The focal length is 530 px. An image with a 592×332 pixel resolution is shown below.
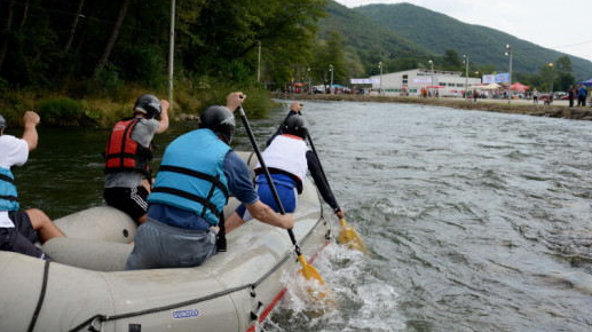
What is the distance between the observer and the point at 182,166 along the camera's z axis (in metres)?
3.95

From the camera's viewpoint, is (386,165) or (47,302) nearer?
(47,302)

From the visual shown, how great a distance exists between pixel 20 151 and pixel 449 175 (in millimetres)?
11074

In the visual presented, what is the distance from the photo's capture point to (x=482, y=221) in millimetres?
9099

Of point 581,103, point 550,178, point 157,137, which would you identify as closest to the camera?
point 550,178

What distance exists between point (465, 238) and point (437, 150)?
10.6 metres

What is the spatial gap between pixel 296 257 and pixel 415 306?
4.61 ft

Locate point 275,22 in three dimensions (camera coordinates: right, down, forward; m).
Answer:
(-1.61, -11.11, 41.08)

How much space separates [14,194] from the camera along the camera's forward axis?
4.16 m

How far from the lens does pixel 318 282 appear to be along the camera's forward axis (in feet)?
17.6

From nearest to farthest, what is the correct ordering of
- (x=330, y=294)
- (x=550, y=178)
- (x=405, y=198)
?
1. (x=330, y=294)
2. (x=405, y=198)
3. (x=550, y=178)

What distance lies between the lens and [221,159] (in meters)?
3.98

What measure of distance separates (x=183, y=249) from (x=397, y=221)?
558 cm

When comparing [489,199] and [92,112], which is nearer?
[489,199]

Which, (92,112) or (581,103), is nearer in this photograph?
(92,112)

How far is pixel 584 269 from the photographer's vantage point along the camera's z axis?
6.75 metres

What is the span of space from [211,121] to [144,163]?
225cm

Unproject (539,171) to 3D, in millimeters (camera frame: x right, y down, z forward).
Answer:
(6487, 142, 14186)

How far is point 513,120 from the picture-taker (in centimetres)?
3329

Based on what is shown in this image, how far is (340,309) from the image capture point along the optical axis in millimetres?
5466

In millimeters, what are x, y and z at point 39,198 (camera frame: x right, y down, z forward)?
(-4393, 560, 8957)

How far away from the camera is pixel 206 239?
4.19 metres

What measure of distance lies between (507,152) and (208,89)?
1573cm
